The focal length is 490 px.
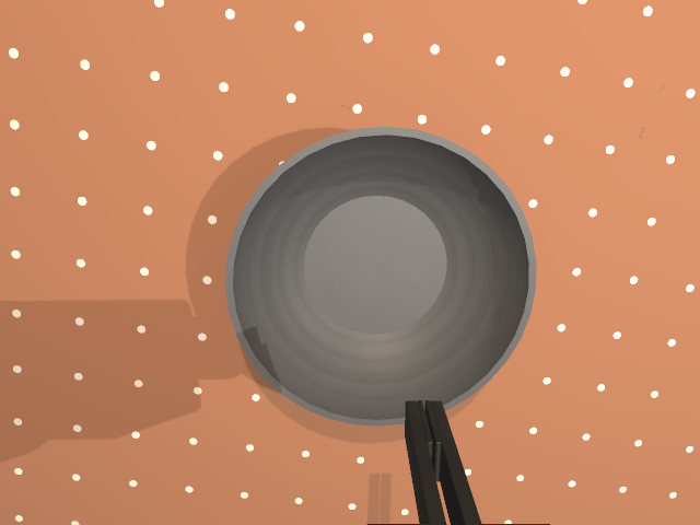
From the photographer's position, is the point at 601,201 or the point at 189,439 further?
the point at 189,439

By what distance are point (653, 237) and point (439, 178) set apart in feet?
0.371

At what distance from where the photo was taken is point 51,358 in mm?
241

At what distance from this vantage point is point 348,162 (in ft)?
0.671

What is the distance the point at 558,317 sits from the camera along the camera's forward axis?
0.244m

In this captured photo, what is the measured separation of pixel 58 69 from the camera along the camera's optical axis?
20.9 centimetres

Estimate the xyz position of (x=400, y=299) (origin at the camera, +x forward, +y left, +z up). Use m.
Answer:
(0.235, -0.024, -0.017)

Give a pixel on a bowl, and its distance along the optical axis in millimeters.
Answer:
(380, 275), 232 millimeters

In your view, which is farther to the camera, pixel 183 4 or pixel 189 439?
pixel 189 439

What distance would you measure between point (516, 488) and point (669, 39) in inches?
9.11

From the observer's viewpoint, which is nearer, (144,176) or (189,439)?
(144,176)

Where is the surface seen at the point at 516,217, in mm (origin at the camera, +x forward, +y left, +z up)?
(194, -66, 18)

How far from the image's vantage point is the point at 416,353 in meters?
0.234

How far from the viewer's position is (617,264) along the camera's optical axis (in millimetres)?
239

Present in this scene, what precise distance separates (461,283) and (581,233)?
0.207 feet

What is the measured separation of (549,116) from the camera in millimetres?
220

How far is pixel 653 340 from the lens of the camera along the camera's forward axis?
0.249 meters

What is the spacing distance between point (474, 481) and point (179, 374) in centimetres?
16.6
